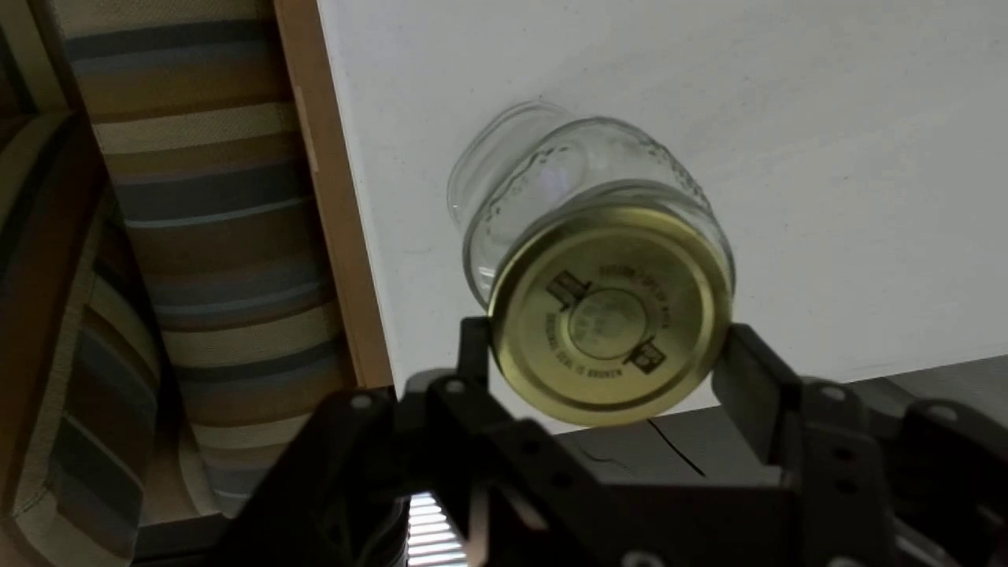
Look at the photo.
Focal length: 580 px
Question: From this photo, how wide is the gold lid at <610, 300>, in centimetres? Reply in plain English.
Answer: The width of the gold lid at <610, 300> is 6.6cm.

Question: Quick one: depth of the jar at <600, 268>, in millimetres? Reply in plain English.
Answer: The distance from the camera to the jar at <600, 268> is 156mm.

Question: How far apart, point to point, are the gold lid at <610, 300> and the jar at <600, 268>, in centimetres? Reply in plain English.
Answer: The straight-line distance between the gold lid at <610, 300> and the jar at <600, 268> is 0.9cm.

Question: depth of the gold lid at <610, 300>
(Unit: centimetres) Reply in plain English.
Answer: Along the camera's viewing axis, the gold lid at <610, 300> is 15.8cm out.

